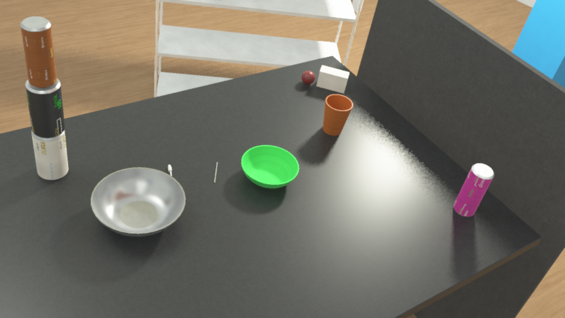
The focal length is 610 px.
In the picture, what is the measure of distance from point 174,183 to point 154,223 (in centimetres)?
9.9

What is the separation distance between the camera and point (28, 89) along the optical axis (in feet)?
3.926

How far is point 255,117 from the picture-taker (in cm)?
164.1

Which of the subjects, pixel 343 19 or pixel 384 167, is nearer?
pixel 384 167

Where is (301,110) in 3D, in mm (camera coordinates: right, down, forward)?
(52, -135, 1695)

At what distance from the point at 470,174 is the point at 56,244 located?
3.027 ft

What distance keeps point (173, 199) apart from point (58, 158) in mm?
263

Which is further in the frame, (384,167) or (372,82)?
(372,82)

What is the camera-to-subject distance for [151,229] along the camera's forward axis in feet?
4.215

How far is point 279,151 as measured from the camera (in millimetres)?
1499

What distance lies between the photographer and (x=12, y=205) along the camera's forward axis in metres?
1.282

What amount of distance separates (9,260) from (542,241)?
4.337 ft

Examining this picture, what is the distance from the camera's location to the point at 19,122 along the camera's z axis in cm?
263.9

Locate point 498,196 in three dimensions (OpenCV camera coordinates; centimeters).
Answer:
(61.6, 10.7, 173.1)

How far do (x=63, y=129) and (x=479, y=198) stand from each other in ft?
3.127

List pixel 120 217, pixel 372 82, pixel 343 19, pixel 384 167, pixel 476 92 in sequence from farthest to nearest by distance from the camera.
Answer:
pixel 343 19 > pixel 372 82 > pixel 476 92 > pixel 384 167 > pixel 120 217

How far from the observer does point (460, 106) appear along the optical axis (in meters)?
1.759

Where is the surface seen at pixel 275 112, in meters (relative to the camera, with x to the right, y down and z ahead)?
(-0.018, -0.128, 1.670)

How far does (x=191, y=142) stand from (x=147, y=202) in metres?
0.237

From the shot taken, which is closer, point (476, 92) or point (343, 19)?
point (476, 92)

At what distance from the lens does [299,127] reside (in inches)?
64.48

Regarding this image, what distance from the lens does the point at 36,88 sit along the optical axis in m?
1.197

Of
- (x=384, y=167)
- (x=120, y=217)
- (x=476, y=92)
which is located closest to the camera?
(x=120, y=217)
